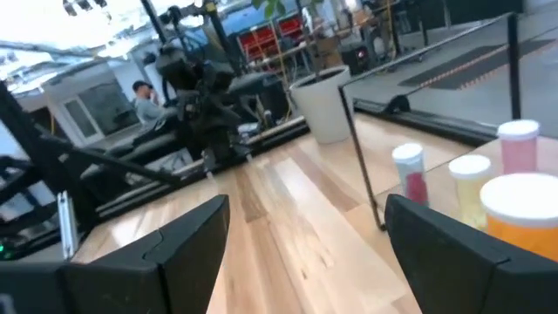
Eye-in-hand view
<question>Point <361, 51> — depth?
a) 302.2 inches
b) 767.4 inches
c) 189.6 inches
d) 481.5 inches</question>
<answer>c</answer>
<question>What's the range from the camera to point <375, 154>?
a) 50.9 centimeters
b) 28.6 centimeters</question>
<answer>a</answer>
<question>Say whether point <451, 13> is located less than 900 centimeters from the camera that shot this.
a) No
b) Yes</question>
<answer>b</answer>
